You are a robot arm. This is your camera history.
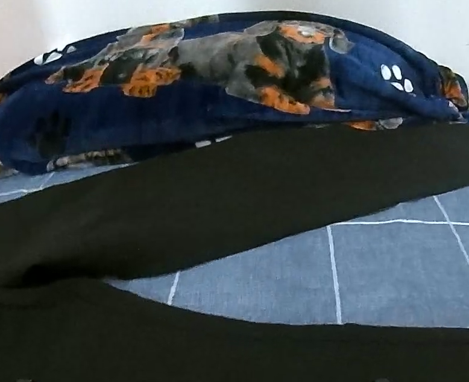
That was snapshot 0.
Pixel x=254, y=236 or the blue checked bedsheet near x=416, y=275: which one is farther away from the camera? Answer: pixel x=254, y=236
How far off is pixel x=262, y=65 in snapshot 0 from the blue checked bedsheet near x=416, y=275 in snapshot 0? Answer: 317 mm
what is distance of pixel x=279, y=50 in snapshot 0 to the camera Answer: 465 mm
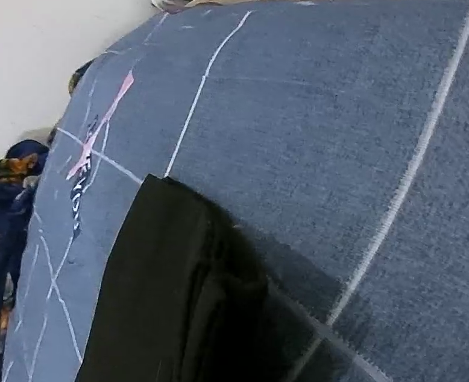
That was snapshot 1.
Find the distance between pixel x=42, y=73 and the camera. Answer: 583 mm
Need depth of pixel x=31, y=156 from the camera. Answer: 573 mm
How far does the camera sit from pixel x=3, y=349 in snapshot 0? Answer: 211 mm
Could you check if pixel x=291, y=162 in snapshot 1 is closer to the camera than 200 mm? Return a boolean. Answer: true
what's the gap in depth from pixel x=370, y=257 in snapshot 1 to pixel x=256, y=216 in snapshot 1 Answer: 39 mm
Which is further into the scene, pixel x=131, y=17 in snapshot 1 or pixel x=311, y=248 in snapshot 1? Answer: pixel x=131, y=17 in snapshot 1
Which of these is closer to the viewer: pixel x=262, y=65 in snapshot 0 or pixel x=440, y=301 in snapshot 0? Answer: pixel x=440, y=301 in snapshot 0
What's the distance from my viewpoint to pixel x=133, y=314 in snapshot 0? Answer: 240 mm
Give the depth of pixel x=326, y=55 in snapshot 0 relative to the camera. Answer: 465 mm
